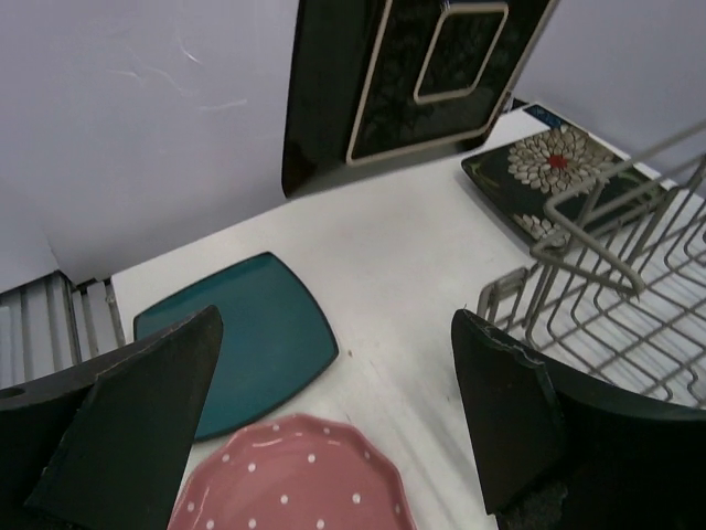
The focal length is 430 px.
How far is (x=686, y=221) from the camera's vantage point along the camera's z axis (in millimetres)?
516

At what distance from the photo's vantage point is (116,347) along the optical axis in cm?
48.4

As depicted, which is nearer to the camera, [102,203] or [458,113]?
[458,113]

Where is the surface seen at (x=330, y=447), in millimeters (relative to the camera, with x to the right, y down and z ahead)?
(-20, 153, 374)

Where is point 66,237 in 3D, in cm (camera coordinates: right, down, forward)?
(-34.3, -4.0, 51.2)

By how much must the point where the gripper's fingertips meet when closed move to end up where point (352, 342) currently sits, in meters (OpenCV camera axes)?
(0.005, 0.058, 0.303)

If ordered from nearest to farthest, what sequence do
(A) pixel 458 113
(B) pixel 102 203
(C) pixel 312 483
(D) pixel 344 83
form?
1. (D) pixel 344 83
2. (A) pixel 458 113
3. (C) pixel 312 483
4. (B) pixel 102 203

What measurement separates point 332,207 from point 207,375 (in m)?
0.468

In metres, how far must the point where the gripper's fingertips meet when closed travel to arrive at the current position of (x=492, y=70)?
0.249

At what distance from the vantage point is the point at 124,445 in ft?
0.285

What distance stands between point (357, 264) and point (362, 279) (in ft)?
0.080

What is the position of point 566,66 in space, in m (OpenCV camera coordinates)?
(0.316, -0.304, 0.635)

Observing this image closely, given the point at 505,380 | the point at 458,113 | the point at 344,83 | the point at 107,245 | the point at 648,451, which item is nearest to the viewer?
the point at 648,451

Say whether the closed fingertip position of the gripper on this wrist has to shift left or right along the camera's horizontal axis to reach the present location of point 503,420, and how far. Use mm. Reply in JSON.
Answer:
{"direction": "right", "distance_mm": 42}

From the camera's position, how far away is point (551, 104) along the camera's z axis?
68.8cm

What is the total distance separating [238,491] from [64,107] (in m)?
0.400

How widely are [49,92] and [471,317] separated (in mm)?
466

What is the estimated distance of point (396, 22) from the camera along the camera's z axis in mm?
231

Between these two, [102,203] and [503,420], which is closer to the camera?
[503,420]

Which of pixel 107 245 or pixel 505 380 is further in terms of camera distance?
pixel 107 245

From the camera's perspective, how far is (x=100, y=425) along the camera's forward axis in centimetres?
7.8

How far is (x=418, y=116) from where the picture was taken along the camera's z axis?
0.299 meters

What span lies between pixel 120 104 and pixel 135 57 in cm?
5.0

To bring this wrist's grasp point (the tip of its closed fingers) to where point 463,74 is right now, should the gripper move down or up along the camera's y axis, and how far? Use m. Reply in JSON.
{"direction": "up", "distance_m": 0.151}

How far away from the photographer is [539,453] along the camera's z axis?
0.083m

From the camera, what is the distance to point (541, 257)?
0.252 metres

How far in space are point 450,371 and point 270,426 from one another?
177mm
